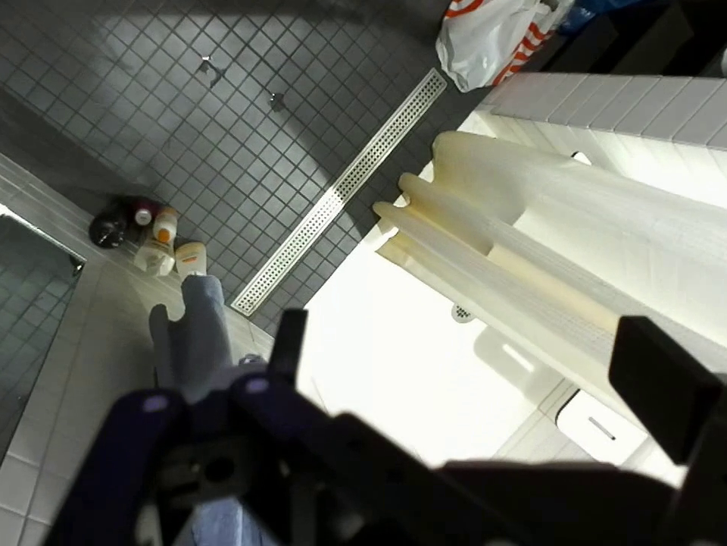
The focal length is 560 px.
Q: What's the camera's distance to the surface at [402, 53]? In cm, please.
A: It's 152.8 cm away.
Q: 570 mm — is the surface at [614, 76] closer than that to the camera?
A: no
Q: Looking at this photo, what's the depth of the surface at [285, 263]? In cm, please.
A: 163.1 cm or so.
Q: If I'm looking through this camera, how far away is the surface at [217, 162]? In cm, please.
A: I'd estimate 149.7 cm.
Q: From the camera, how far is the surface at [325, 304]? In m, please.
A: It's roughly 1.678 m from the lens.
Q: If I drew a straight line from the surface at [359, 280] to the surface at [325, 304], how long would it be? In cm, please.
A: Close to 12.6 cm.
